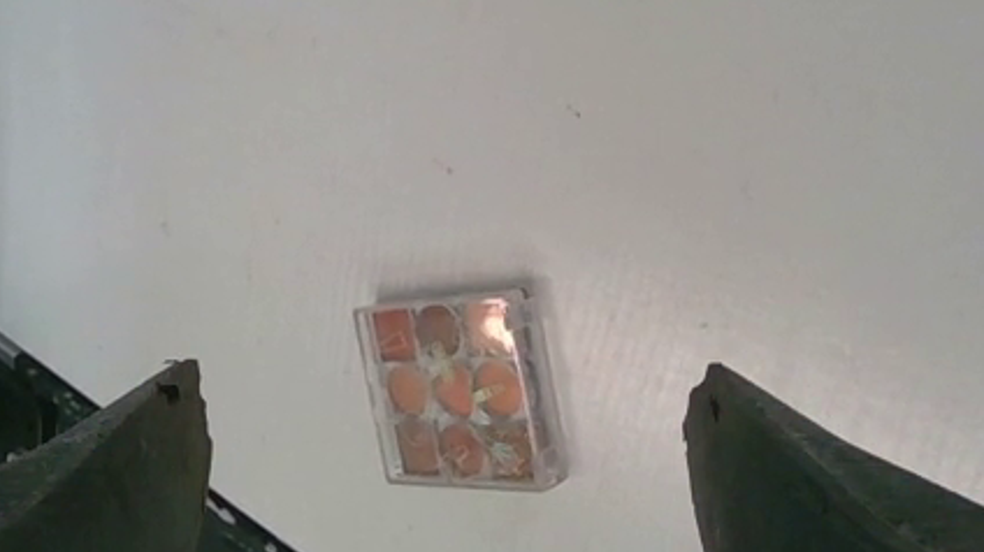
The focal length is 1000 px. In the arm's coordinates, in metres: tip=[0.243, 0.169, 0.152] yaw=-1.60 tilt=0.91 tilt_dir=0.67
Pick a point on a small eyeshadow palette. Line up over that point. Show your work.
Small eyeshadow palette: at (453, 349)
Spot straight below the gripper: (806, 227)
Offset right in the image ≈ -0.112 m
Offset up in the image ≈ -0.056 m
Image right, in the arm's axes = (cos(yaw), sin(yaw)) = (cos(-1.60), sin(-1.60)) = (-0.029, -1.000)
Image up, in the arm's axes = (-sin(yaw), cos(yaw)) = (1.000, -0.029)
Move = offset right × image right + offset up × image up = -0.112 × (-0.029, -1.000) + (-0.056) × (1.000, -0.029) = (-0.053, 0.114) m
Goal = tip + move = (0.243, 0.169) + (-0.053, 0.114) = (0.190, 0.283) m
Length of the move = √((-0.053)² + 0.114²) = 0.126 m
Lined up to begin with (within 0.02 m)? 0.126 ≥ 0.02, so no
